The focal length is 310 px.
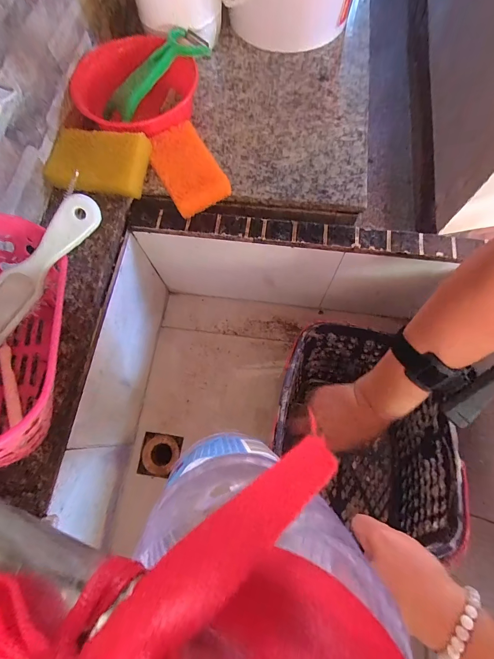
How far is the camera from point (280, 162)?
0.447 metres

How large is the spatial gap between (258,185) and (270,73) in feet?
0.786

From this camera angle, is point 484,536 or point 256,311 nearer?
point 484,536

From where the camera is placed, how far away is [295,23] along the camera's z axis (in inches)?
20.74

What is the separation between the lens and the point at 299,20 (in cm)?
52.2

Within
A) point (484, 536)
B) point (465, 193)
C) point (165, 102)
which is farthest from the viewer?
point (465, 193)

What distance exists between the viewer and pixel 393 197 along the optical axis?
4.345 ft

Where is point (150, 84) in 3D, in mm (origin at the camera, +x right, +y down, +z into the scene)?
(-138, -351, 451)

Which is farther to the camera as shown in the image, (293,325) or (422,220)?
(422,220)

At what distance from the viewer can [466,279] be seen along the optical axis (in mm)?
268

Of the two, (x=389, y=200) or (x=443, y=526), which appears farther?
(x=389, y=200)

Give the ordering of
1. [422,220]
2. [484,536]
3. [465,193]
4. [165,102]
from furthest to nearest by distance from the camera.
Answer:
[422,220]
[465,193]
[165,102]
[484,536]

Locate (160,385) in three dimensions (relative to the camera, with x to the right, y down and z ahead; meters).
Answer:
(-0.152, 0.098, 0.548)

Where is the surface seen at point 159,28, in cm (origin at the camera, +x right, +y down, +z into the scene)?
(-13.4, -46.3, 48.4)

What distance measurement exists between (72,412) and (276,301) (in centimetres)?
37.2

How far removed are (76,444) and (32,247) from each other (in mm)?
225

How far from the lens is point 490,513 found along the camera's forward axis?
1.155 feet

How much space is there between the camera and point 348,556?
0.069m

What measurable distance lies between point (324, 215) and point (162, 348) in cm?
34.7

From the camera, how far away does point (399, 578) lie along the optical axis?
241 mm

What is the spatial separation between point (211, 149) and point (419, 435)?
494 mm

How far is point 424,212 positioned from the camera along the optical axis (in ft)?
4.065

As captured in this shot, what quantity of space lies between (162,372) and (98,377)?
6.10 inches
